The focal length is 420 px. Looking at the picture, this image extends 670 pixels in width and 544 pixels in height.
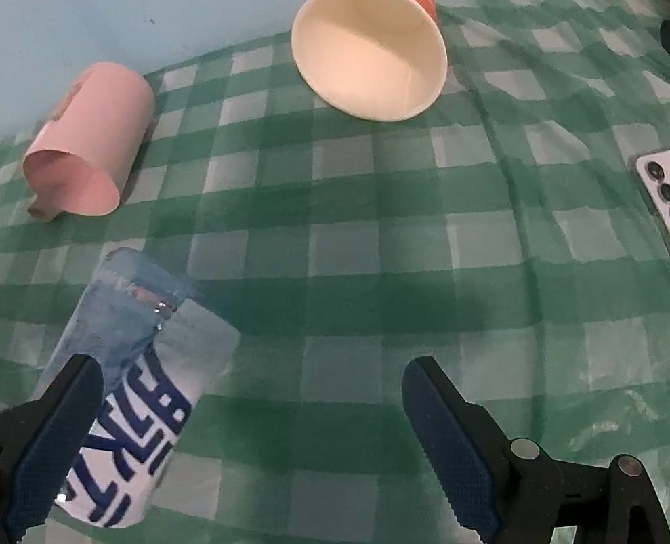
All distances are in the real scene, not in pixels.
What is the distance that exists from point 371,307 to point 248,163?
0.12 metres

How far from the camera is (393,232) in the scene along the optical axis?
0.667 ft

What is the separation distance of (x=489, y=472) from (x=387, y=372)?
0.10 meters

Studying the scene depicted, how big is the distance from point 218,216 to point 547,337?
18.4 centimetres

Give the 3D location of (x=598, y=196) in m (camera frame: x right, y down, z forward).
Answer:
(0.139, -0.036, 0.183)

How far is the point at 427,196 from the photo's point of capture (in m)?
0.21

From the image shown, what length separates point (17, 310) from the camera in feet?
0.77

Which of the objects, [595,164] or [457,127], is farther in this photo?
[457,127]

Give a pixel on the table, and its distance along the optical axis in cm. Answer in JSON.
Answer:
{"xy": [405, 286], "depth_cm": 19.0}

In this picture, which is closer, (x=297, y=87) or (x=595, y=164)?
(x=595, y=164)

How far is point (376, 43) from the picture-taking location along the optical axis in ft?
0.81

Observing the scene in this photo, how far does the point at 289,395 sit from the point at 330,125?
0.16m

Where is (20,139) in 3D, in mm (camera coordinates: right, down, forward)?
(-340, -146, 347)

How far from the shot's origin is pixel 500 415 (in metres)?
0.15

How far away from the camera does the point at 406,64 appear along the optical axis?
9.55 inches

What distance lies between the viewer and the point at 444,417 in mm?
93

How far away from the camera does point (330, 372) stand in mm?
180

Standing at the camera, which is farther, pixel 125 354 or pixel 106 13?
pixel 106 13
